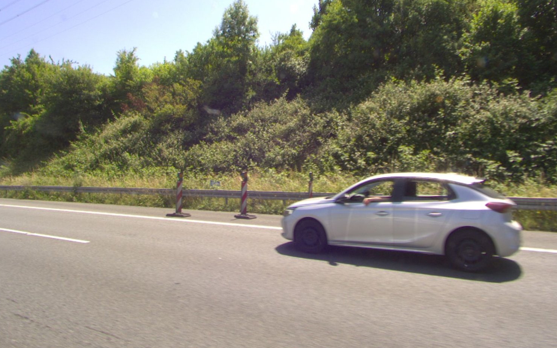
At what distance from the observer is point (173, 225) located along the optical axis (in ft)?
33.7

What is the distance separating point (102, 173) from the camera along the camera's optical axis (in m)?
23.3

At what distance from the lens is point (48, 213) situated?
12935 millimetres

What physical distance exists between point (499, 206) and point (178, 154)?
18.6m

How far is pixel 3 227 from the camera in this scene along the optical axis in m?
9.68

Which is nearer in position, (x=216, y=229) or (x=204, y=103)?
(x=216, y=229)

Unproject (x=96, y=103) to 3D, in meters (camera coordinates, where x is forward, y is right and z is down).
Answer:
(31.75, -16.36, -6.07)

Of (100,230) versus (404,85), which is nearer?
(100,230)

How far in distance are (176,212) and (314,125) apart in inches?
362

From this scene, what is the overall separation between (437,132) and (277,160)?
702 centimetres

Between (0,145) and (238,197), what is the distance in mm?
33626

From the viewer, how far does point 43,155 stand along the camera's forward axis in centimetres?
3194

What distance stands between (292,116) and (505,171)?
11588 millimetres

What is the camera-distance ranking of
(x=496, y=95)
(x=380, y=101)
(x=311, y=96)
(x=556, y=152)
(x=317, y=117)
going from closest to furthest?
1. (x=556, y=152)
2. (x=496, y=95)
3. (x=380, y=101)
4. (x=317, y=117)
5. (x=311, y=96)

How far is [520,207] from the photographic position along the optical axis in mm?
5504

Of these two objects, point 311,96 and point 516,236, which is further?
point 311,96

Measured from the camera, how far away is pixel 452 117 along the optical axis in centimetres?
1617

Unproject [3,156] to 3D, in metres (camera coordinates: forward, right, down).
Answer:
(34.82, -27.61, -1.64)

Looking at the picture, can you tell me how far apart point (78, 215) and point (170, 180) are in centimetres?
653

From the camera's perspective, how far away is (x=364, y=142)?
16.2 m

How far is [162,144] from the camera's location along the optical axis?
74.5 ft

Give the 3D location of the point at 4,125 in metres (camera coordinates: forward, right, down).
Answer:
(37.28, -29.53, -5.07)

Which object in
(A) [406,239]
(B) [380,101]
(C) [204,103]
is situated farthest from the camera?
(C) [204,103]
